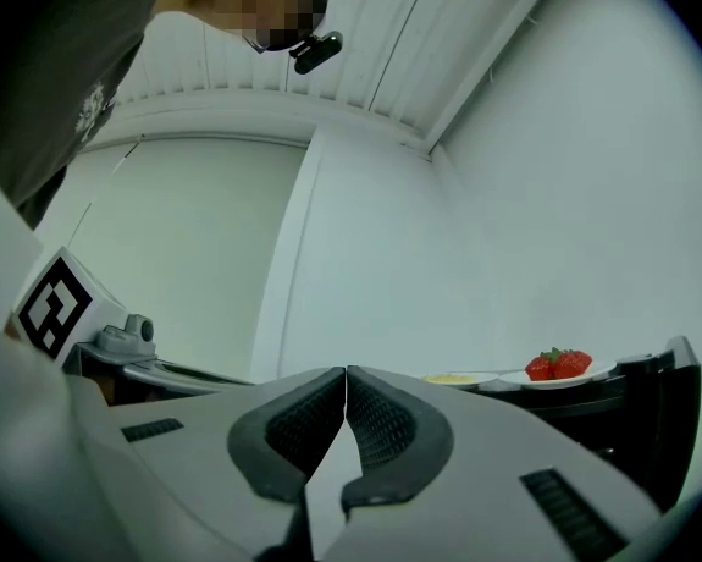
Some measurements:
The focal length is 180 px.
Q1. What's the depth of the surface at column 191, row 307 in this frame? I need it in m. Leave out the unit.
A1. 0.685

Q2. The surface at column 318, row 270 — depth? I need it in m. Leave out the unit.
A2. 0.736

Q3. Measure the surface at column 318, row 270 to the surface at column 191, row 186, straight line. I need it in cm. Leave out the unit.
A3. 105.7

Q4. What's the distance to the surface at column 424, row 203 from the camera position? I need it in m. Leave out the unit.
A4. 1.080

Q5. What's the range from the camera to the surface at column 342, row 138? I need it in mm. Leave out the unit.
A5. 1124

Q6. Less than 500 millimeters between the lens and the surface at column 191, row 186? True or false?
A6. False

